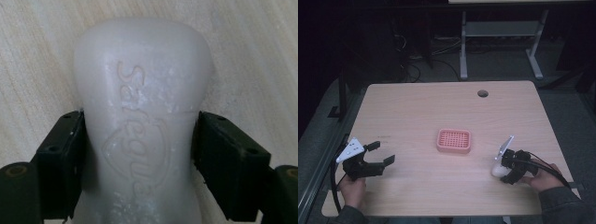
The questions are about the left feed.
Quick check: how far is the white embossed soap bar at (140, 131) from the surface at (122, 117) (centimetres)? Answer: approx. 0.7 cm
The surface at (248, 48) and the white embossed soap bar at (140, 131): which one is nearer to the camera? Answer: the white embossed soap bar at (140, 131)
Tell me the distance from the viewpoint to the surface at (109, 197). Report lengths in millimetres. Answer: approx. 70 mm
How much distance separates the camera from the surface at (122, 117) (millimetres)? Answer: approx. 70 mm
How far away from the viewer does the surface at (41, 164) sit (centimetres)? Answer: approx. 6.1 cm
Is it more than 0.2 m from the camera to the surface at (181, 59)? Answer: no
